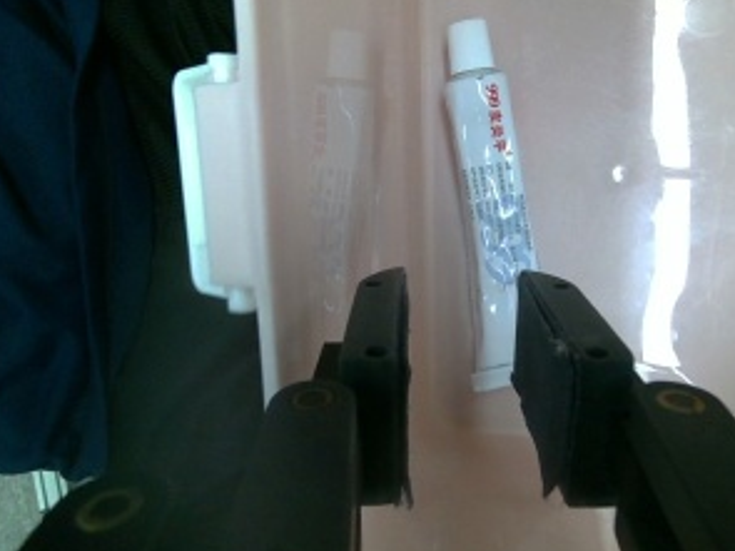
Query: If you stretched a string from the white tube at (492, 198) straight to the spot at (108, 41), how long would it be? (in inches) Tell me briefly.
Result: As the crow flies, the white tube at (492, 198) to the spot at (108, 41) is 9.2 inches.
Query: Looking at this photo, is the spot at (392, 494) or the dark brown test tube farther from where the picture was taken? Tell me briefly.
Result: I can't find the dark brown test tube in this picture.
